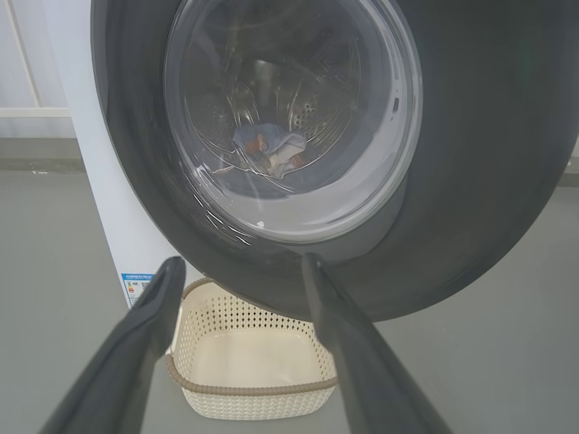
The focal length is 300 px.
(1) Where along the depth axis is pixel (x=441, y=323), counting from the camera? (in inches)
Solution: approximately 26.8 inches
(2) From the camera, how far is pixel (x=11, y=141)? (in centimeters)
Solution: approximately 102.1 centimeters
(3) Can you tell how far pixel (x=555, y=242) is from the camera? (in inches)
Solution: approximately 40.2 inches
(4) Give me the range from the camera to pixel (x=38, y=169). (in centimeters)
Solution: approximately 98.0 centimeters
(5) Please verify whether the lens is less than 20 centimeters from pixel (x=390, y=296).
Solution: no
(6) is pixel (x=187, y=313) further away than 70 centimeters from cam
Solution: no
